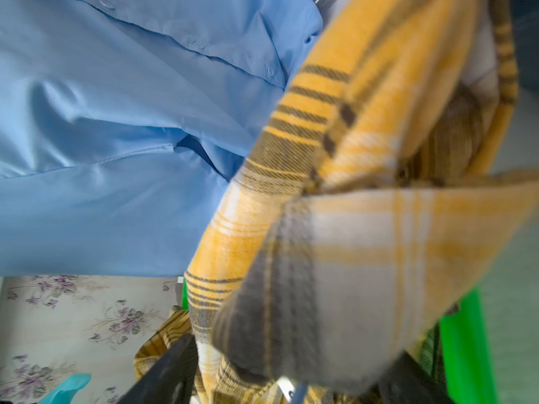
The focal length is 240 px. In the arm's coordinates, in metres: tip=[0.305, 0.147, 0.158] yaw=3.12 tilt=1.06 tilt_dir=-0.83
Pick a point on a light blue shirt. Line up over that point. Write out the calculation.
Light blue shirt: pixel (106, 103)
Spot straight below the gripper: (434, 311)
Gap right in the picture ≈ -0.140 m
Gap up in the picture ≈ 0.147 m
Picture right, in the arm's axes = (cos(yaw), sin(yaw)) = (cos(3.12), sin(3.12)) = (-1.000, 0.022)
Picture up, in the arm's axes = (-sin(yaw), cos(yaw)) = (-0.022, -1.000)
Move = gap right × picture right + gap up × picture up = -0.140 × (-1.000, 0.022) + 0.147 × (-0.022, -1.000) = (0.137, -0.150) m
Goal = tip + move = (0.305, 0.147) + (0.137, -0.150) = (0.442, -0.003) m
Distance to move = √(0.137² + (-0.150)²) = 0.203 m
Lined up before the move (within 0.02 m)? 0.203 ≥ 0.02, so no
